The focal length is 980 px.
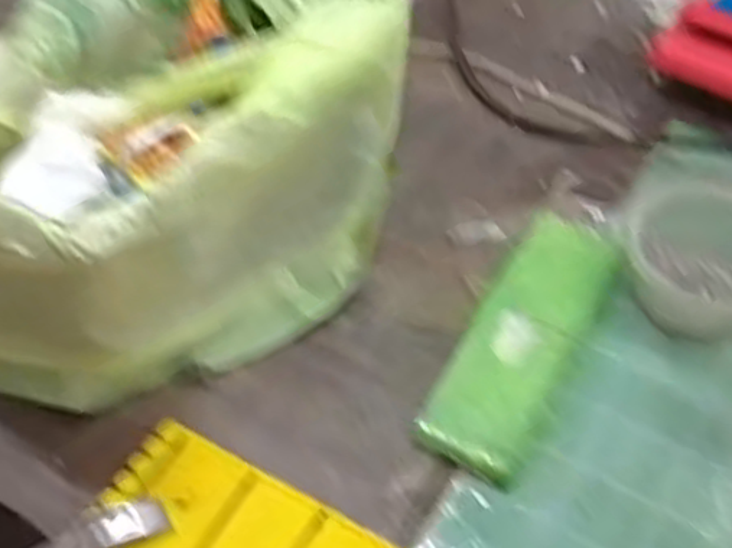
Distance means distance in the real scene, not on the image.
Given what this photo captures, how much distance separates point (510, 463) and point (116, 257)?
0.733ft

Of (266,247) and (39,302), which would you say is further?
(266,247)

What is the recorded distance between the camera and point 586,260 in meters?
0.58

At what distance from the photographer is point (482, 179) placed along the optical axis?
0.65 m

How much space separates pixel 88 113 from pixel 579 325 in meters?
0.30

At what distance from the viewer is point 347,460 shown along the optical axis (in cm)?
51.7

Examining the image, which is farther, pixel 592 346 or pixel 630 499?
pixel 592 346

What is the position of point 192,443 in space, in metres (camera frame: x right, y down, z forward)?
(-0.088, 0.086, 0.499)

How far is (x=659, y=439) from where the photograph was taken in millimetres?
524

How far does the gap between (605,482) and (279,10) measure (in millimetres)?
334

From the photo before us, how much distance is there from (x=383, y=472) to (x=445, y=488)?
3.3 centimetres

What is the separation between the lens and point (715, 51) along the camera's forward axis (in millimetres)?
692

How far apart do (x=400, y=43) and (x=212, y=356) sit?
21.4 cm

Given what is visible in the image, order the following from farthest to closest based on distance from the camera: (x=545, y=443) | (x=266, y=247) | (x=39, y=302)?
1. (x=266, y=247)
2. (x=545, y=443)
3. (x=39, y=302)

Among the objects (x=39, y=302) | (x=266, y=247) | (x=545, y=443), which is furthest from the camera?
(x=266, y=247)

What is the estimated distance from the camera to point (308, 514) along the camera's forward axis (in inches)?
18.75

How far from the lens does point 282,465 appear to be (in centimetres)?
52.1

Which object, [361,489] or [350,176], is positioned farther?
[350,176]

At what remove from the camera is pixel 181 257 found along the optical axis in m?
0.52

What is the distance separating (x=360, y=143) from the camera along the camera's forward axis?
585mm

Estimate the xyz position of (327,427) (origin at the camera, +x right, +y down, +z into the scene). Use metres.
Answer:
(-0.021, 0.083, 0.529)

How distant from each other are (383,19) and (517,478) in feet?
0.90

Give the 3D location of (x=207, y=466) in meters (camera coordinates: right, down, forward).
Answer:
(-0.079, 0.096, 0.492)
